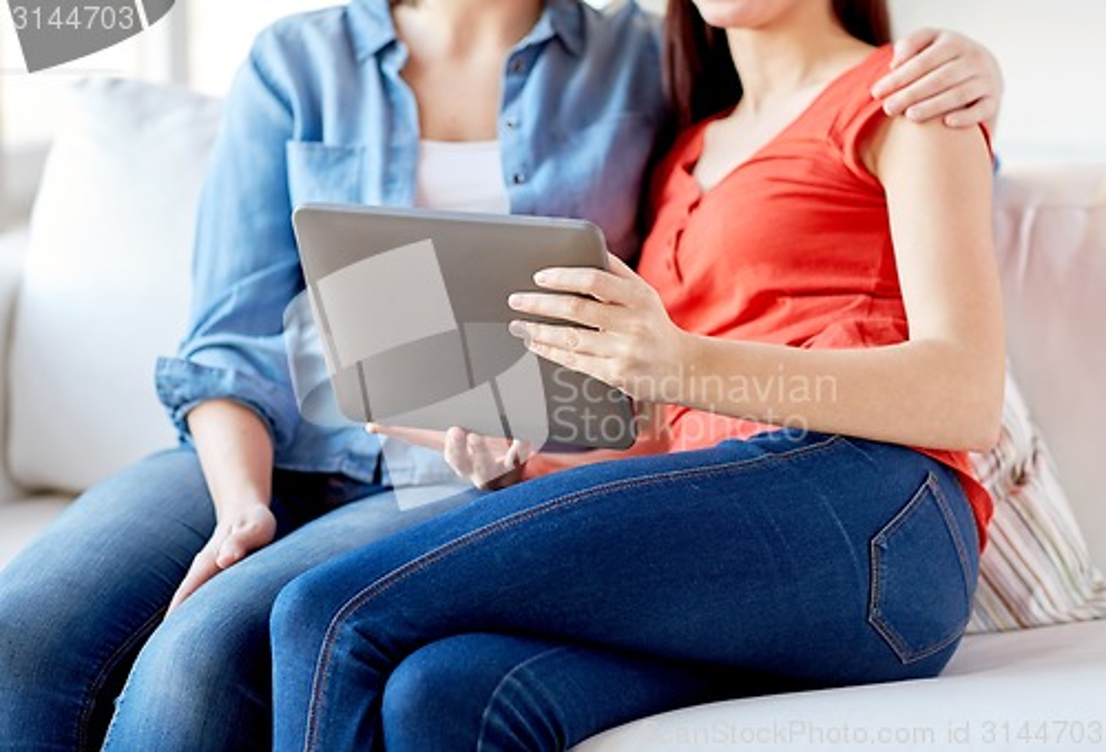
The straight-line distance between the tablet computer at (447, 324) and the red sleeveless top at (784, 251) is 0.31 metres.
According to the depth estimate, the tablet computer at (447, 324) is 1.93 metres from the camera.
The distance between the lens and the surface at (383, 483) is 2.19 metres.
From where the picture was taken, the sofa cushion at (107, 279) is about 2.41 metres away.
